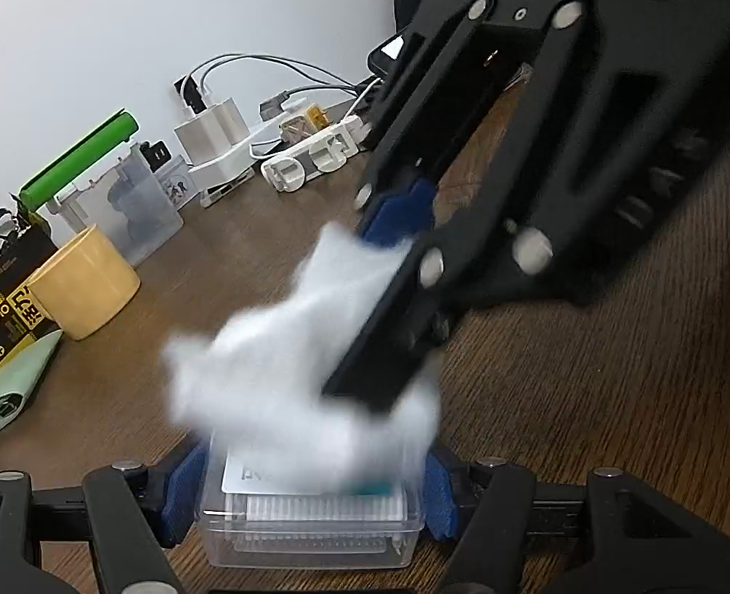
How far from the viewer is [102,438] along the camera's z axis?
288 mm

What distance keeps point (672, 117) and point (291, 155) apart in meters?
0.430

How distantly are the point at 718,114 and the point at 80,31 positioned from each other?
84.6cm

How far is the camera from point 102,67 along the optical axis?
0.693 m

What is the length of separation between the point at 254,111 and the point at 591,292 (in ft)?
2.916

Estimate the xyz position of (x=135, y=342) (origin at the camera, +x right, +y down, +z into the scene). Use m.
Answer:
(-0.175, 0.034, 0.386)

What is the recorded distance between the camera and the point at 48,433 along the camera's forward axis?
33.7 centimetres

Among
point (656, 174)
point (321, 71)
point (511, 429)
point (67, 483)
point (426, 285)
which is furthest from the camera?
point (321, 71)

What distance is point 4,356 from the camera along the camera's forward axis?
0.549 metres

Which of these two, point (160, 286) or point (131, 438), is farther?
point (160, 286)

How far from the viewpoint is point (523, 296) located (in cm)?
9.3

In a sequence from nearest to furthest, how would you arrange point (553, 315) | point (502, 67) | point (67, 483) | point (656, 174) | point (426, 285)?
point (656, 174) → point (426, 285) → point (502, 67) → point (553, 315) → point (67, 483)

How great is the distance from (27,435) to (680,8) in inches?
17.99

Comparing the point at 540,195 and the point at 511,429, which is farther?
the point at 511,429

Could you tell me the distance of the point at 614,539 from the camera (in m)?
0.068

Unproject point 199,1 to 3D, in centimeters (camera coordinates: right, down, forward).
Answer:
(-27.2, -51.0, 79.2)

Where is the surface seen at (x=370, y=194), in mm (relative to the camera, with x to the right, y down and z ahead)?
(2, -26, 137)

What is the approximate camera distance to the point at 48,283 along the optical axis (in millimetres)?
437

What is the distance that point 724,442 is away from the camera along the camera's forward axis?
11.6 centimetres

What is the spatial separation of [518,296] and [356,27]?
110.1 centimetres

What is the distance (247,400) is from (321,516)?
3.6 centimetres

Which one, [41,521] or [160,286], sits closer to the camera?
[41,521]

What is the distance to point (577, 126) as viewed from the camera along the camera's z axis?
8.7cm
